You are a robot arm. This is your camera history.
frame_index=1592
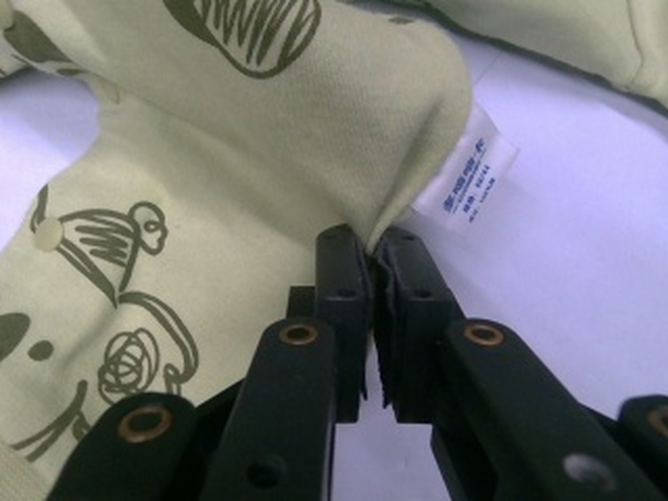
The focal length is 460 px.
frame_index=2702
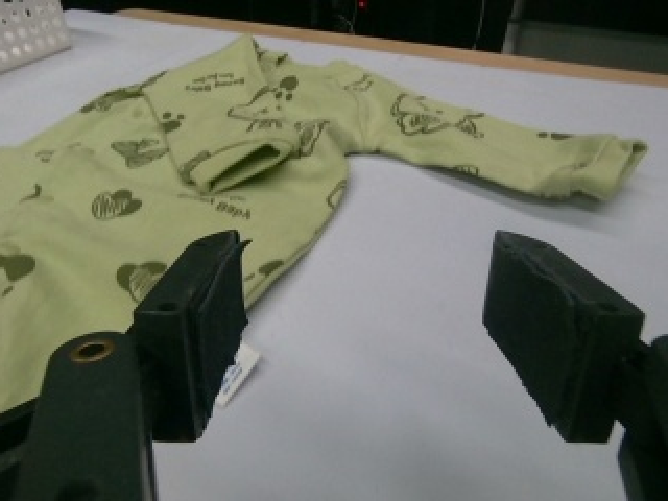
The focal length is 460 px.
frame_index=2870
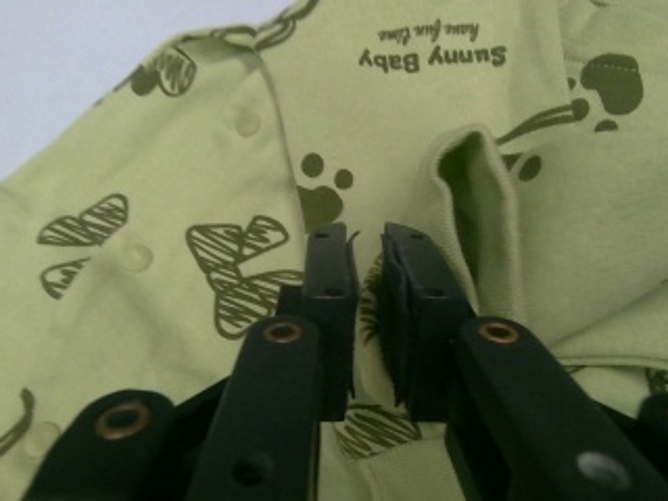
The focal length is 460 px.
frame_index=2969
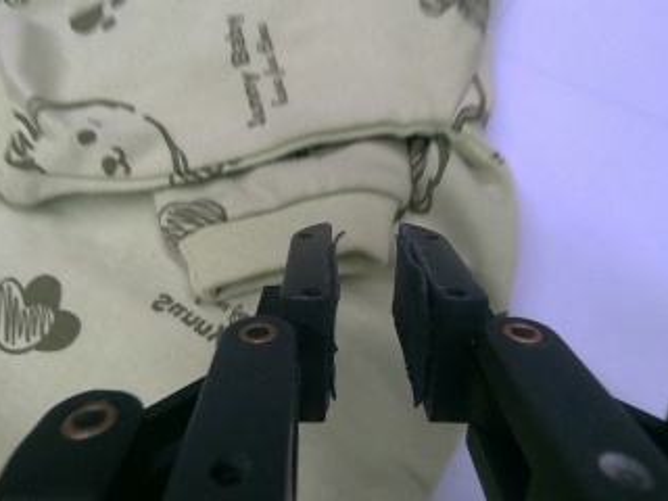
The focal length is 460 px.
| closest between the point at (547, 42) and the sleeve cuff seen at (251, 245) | the sleeve cuff seen at (251, 245) |
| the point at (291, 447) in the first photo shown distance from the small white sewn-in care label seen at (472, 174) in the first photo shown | 78 mm |
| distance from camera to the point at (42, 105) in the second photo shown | 401 mm |
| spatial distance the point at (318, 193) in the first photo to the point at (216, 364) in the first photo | 47 mm |
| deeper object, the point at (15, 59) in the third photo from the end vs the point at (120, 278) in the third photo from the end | the point at (15, 59) in the third photo from the end |
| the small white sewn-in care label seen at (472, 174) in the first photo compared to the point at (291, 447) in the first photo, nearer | the point at (291, 447) in the first photo |
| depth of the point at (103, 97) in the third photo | 171 mm |
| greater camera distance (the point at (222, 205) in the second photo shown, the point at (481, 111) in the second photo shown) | the point at (481, 111) in the second photo shown |
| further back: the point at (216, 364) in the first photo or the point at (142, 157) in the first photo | the point at (142, 157) in the first photo |
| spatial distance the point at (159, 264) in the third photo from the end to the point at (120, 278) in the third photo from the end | 19 mm |
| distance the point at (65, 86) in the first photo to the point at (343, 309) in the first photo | 126 mm |
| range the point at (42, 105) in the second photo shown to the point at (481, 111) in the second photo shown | 380 mm |
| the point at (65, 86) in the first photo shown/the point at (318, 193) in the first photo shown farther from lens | the point at (65, 86) in the first photo shown |
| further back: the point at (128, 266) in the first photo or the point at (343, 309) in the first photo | the point at (128, 266) in the first photo |
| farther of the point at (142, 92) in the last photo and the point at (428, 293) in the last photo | the point at (142, 92) in the last photo |
